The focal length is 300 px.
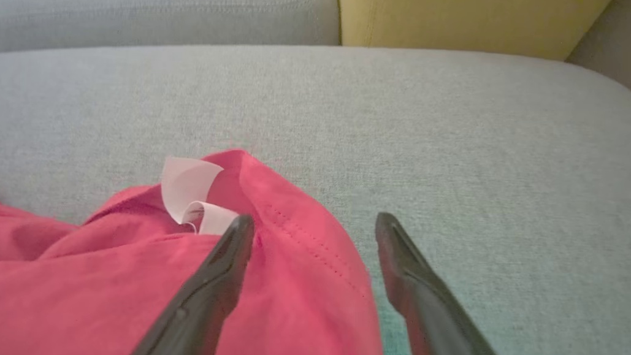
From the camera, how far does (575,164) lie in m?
0.208

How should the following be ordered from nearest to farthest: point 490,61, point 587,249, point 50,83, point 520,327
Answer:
point 520,327 → point 587,249 → point 50,83 → point 490,61

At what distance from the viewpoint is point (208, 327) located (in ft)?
0.221

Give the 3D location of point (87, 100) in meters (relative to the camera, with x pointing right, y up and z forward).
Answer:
(-0.172, 0.059, 0.226)

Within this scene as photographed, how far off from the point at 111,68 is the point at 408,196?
0.261m

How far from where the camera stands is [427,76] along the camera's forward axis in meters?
0.262

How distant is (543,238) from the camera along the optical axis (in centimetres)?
17.0

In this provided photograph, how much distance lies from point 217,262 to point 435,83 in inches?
9.33

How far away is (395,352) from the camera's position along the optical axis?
12.6cm

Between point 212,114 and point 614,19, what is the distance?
0.482 metres

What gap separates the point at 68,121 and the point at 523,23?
0.463 meters

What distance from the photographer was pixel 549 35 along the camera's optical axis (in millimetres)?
372

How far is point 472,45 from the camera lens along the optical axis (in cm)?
38.0

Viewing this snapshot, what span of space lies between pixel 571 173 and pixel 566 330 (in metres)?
0.110

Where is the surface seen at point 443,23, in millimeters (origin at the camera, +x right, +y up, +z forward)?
(148, 178, 362)

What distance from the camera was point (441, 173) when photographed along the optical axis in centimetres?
19.3

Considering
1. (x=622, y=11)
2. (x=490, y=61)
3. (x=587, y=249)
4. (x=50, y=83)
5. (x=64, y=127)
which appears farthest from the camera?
(x=622, y=11)

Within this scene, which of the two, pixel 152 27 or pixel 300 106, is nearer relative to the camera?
pixel 300 106

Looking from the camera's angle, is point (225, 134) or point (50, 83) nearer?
point (225, 134)

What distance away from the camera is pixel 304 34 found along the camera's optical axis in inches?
17.22

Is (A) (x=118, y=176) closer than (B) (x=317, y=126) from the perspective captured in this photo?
Yes

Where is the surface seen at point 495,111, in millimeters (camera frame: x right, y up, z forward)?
(138, 51, 237)

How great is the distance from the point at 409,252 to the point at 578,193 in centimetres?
17.7
